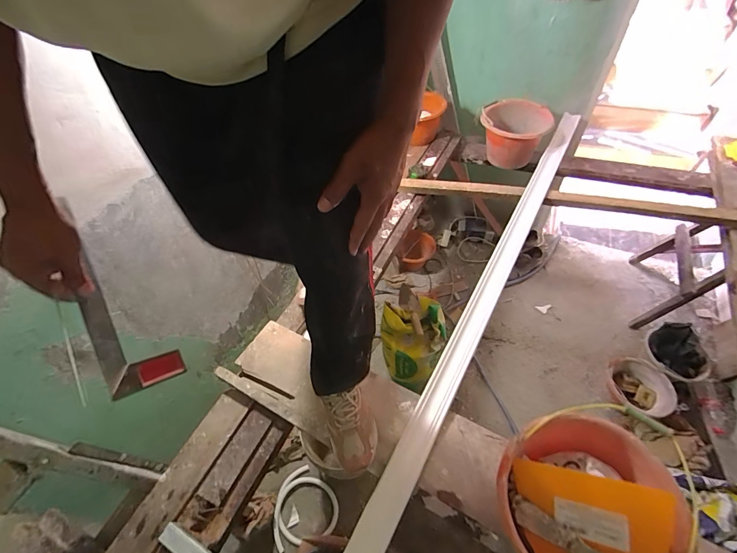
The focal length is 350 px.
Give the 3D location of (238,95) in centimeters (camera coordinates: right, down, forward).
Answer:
(-15.5, -21.5, 42.0)

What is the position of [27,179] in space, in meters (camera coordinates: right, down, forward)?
(-0.380, -0.109, 0.395)

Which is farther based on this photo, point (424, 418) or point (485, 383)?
point (485, 383)

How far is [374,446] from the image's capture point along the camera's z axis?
31.49 inches

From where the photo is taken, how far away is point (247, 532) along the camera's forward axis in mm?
1244

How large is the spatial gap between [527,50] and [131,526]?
2106mm

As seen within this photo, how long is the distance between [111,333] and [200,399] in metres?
0.967

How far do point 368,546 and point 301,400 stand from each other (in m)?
0.344

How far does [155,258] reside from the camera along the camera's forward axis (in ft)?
3.524

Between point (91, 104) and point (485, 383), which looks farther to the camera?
point (485, 383)

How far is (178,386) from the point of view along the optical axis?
129.0 centimetres

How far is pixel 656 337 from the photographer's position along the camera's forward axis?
4.960 ft

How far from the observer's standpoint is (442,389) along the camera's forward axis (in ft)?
2.869

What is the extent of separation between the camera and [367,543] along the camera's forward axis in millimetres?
713

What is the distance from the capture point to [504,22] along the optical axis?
148.7 cm

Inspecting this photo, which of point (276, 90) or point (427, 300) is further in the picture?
point (427, 300)

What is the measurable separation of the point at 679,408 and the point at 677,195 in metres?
0.920

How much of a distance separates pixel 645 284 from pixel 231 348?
2.172m

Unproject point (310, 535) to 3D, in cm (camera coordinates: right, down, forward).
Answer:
(-22.5, 99.8, 136.2)

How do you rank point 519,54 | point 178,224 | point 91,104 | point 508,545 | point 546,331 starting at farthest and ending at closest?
1. point 546,331
2. point 519,54
3. point 178,224
4. point 91,104
5. point 508,545

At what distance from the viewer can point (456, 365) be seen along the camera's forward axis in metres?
0.910

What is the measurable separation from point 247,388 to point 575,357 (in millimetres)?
1529

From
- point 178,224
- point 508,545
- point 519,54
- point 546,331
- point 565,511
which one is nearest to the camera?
point 565,511
